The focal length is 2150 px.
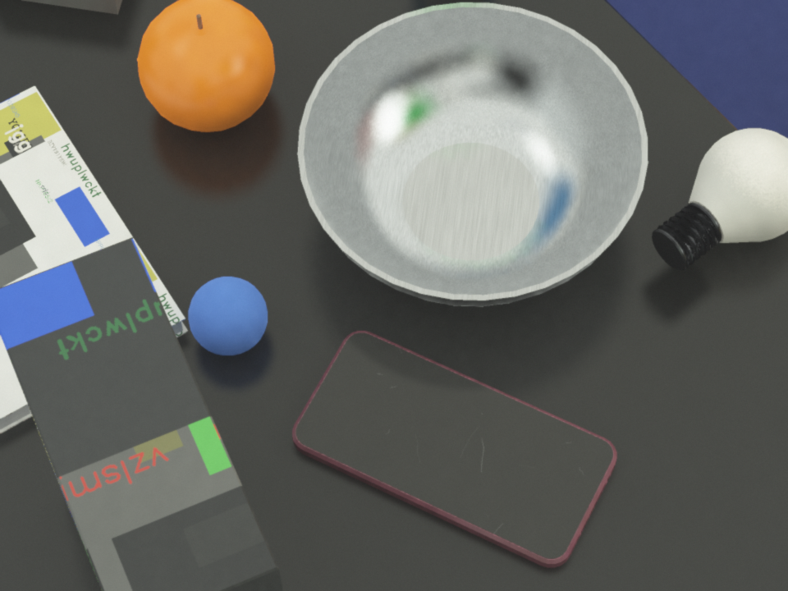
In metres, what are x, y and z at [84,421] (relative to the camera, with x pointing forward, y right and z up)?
(0.842, -0.122, -0.049)

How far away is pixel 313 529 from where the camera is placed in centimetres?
104.5

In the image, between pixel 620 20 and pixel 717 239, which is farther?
pixel 620 20

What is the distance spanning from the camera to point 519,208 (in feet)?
3.684

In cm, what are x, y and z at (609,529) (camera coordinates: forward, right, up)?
(104.2, 10.5, -11.4)

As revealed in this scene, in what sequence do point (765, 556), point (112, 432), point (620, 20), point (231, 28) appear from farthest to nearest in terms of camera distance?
point (620, 20) → point (231, 28) → point (765, 556) → point (112, 432)

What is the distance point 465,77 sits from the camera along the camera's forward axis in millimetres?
1141

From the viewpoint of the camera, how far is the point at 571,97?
1.126m

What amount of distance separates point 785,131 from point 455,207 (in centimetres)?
108.3

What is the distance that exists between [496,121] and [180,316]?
202 mm

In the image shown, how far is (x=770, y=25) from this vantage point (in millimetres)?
2200

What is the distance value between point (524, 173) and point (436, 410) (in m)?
0.147

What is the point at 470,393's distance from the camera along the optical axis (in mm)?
1069

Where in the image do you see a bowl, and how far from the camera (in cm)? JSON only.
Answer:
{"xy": [473, 153], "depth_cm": 113.9}

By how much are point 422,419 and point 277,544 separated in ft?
0.311

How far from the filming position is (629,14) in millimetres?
2209

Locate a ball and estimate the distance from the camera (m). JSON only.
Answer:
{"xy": [227, 316], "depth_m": 1.058}

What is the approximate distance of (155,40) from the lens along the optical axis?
111.0cm

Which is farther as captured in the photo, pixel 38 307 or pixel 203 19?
pixel 203 19
